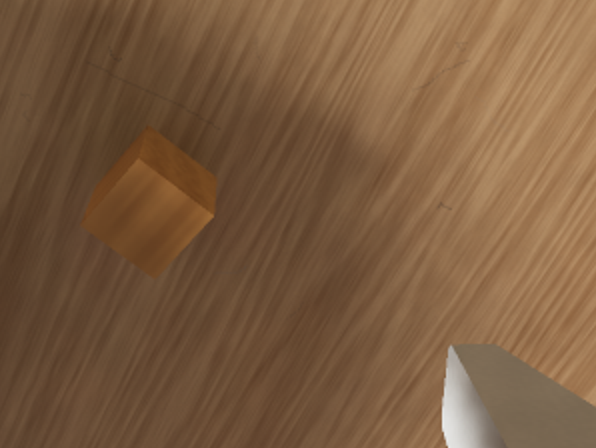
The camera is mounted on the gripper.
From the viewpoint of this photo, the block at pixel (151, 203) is 6.8 inches away.
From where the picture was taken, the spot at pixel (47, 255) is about 7.7 inches away.
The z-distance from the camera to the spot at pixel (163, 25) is 6.9 inches.
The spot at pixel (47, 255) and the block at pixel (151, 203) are 1.5 inches apart.
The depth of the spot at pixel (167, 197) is 6.7 inches.
